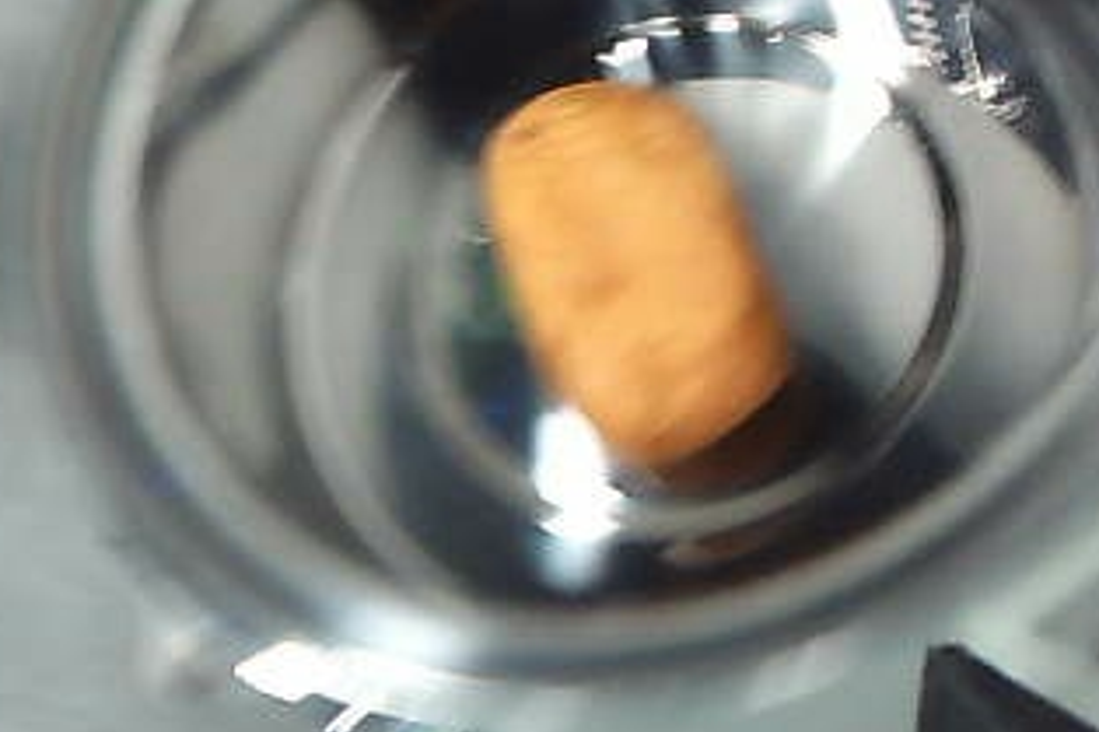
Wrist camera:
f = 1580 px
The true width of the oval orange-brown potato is 0.05 m.
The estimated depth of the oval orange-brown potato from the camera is 0.32 m.
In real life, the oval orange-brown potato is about 0.08 m long.
